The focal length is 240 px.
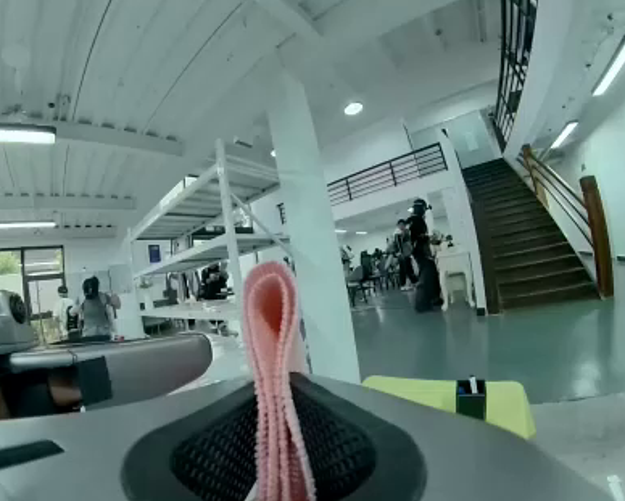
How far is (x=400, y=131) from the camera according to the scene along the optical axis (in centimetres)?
578.5

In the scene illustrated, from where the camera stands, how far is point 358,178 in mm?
6774

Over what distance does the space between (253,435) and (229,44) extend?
7.313 ft

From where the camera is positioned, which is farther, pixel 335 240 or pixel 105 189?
pixel 105 189

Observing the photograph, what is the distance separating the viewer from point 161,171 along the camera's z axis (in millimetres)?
2958

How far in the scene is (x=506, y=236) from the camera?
10.485 ft

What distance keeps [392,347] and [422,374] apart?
2.220 feet

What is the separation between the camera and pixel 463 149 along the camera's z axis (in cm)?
509.5

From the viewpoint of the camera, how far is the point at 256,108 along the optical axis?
1998mm

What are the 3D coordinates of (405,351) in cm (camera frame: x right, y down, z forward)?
(90.8, 96.7, 222.2)

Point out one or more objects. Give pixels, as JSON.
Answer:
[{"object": "pink cloth", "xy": [273, 369]}]

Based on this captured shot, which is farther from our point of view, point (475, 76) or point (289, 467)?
point (475, 76)

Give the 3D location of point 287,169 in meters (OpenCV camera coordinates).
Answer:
(-0.162, -0.546, 1.608)

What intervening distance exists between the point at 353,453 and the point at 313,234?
4.882 feet

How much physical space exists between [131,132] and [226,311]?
230.6cm

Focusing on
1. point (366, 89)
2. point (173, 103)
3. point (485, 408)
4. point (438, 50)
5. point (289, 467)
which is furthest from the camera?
point (366, 89)

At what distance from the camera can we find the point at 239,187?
5.585ft

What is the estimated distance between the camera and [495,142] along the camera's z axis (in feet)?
15.152
